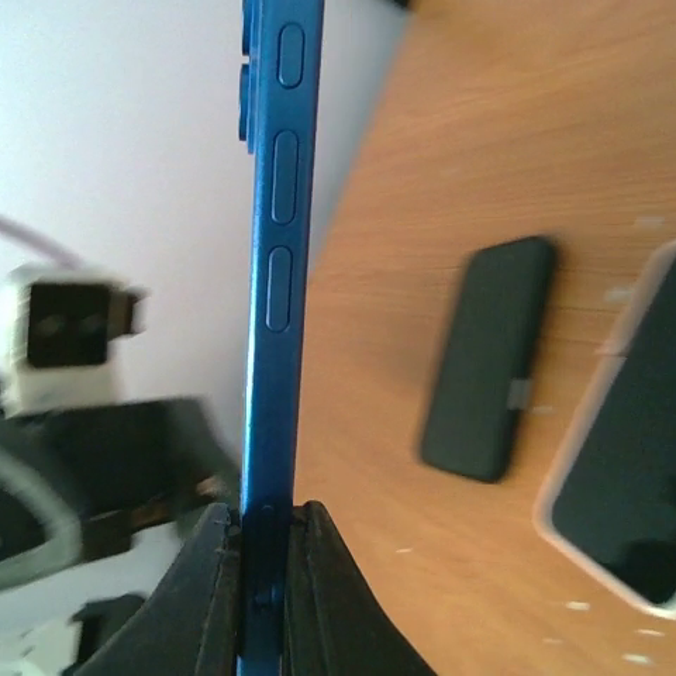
How far does the camera sit from the blue phone?
[A] 6.6 centimeters [B] 12.1 centimeters
[A]
Let me know the length of the phone case located at <479, 397>.
[A] 23.5 centimeters [B] 37.5 centimeters [C] 14.8 centimeters [D] 9.3 centimeters
[C]
Find the real distance, not the image one, between the blue phone located at <282, 28> and the phone case located at <479, 397>.
[A] 53.8 centimeters [B] 16.6 centimeters [C] 9.3 centimeters [D] 29.9 centimeters
[D]
I need to know which of the phone case located at <479, 397> and the side button located at <279, 259> is farther from the camera.
[A] the side button [B] the phone case
[B]
